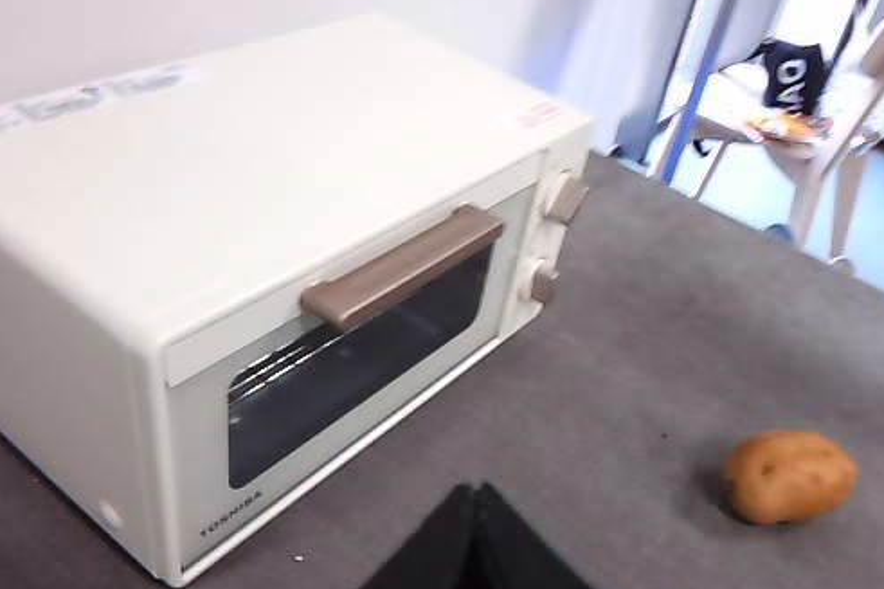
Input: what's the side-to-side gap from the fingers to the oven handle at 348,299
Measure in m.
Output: left: 0.060
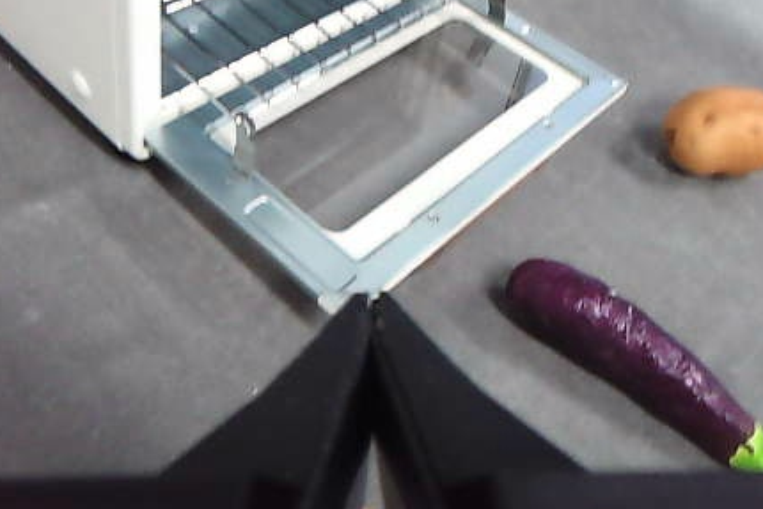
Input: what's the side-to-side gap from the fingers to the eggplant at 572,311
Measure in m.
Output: right: 0.108
